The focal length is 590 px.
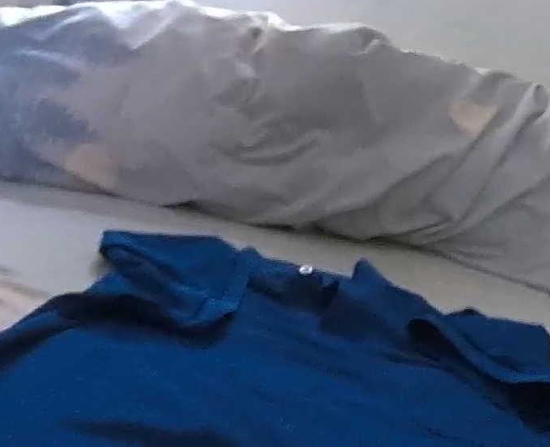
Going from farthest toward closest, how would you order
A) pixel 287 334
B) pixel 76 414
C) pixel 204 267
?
pixel 204 267, pixel 287 334, pixel 76 414

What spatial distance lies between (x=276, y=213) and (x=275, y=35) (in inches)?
11.06

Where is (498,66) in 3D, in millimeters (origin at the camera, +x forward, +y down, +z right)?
(1411, -402, 550)

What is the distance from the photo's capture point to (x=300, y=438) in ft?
1.091

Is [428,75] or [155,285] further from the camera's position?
[428,75]

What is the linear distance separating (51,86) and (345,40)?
1.451ft

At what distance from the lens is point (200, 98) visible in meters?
0.850

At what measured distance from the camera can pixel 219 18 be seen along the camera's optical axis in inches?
36.65

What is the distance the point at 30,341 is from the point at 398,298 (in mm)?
342

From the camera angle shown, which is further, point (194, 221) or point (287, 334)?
point (194, 221)

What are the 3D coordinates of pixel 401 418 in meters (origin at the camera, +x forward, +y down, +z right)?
(0.379, 0.125, 0.084)

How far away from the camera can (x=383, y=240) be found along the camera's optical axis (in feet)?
3.014

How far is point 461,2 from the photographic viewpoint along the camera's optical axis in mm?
1401

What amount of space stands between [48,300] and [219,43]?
57.7 centimetres

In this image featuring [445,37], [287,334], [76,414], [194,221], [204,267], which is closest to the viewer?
[76,414]

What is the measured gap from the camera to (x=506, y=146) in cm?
89.0

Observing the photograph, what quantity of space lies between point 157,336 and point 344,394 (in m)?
0.139

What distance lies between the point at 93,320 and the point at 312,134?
51.2cm

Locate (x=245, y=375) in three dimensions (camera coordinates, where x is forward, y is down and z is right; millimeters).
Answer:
(395, 100, -19)

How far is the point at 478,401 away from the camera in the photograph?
0.424m

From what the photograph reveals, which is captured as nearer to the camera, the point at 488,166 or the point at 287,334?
the point at 287,334

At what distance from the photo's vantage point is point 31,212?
2.372 ft

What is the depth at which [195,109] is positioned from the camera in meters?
0.846
